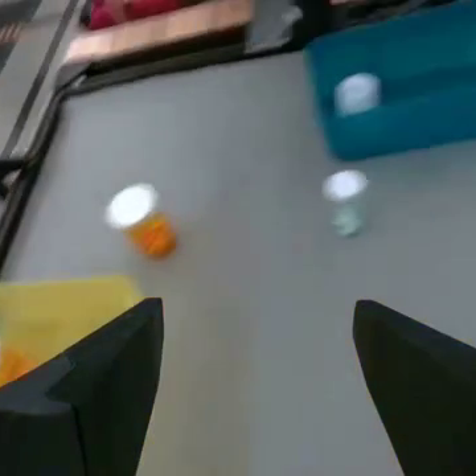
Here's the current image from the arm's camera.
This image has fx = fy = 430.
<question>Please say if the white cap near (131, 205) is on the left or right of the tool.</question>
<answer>Left.</answer>
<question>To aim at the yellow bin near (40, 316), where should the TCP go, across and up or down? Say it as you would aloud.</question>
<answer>One hundred ninety-three millimetres left, then one hundred sixty-one millimetres down.</answer>
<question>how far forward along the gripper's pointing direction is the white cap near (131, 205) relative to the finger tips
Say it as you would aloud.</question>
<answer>Two hundred eighty-nine millimetres.</answer>
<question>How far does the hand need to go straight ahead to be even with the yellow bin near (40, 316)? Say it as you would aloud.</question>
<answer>Two hundred seventy-nine millimetres.</answer>
